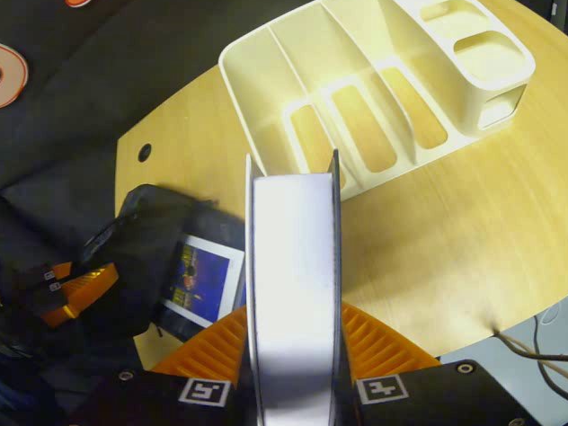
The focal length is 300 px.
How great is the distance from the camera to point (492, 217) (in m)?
0.285

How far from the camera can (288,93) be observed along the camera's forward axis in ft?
1.421

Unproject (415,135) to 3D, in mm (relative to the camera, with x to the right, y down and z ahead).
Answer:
(182, -118, 355)

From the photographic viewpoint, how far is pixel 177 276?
46.8 cm

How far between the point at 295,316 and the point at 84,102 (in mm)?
752

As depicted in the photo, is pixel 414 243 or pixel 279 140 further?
pixel 279 140

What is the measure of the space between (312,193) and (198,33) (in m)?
0.583

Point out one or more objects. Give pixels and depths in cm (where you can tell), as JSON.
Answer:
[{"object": "bookshelf", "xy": [375, 65]}, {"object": "worktop", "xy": [519, 199], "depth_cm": 26.9}, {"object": "blue book", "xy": [202, 280], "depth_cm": 44.2}, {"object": "open schoolbag", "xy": [141, 235]}]

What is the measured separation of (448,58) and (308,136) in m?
0.261

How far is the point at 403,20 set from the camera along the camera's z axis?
0.253 m

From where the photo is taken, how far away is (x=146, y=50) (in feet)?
1.547

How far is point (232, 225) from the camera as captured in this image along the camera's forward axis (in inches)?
17.66

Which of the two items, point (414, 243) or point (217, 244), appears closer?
point (414, 243)

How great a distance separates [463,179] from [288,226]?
11.90 inches

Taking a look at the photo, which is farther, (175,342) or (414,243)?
(175,342)

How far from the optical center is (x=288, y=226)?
0.115 meters

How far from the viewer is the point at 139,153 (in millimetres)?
691

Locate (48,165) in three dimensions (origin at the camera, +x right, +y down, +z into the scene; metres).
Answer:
(-0.809, -0.159, 0.728)
